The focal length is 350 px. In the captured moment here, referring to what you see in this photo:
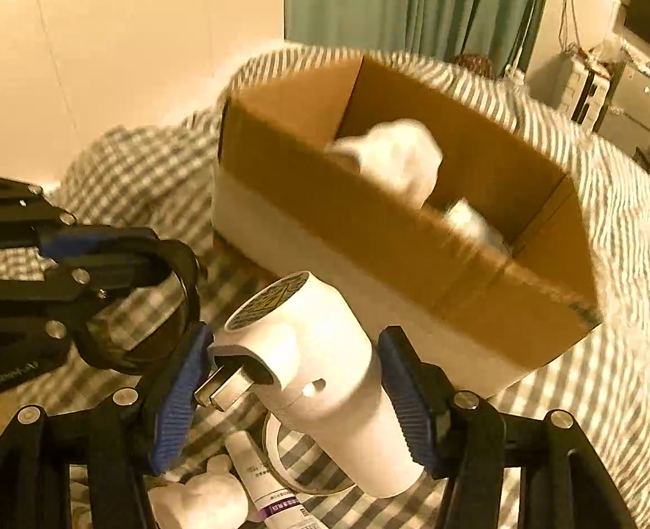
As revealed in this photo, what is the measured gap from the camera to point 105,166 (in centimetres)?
35.7

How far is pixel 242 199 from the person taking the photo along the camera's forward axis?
7.47 inches

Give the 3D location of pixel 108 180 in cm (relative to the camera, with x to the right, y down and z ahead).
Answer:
(-26.2, -9.9, 35.4)

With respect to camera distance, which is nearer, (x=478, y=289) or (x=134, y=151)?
(x=478, y=289)

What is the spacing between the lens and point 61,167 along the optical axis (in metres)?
0.487

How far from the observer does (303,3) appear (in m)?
1.034

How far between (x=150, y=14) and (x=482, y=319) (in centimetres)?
75.3

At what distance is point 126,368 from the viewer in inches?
5.10

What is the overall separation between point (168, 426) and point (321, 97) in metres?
0.251

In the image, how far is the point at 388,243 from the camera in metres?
0.158

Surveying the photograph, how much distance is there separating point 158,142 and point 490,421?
442 mm

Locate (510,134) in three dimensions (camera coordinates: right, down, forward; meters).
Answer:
(0.168, -0.111, 0.263)

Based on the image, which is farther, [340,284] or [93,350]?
[340,284]

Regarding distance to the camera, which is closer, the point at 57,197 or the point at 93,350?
the point at 93,350

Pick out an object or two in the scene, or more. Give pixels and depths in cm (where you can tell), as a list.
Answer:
- clear tape ring (297, 465)
- white cylindrical plug adapter (325, 386): 10.2 cm
- purple band (279, 507)

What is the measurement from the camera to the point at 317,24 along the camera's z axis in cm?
119.0

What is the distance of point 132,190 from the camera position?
1.177 feet

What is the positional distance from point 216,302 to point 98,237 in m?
0.130
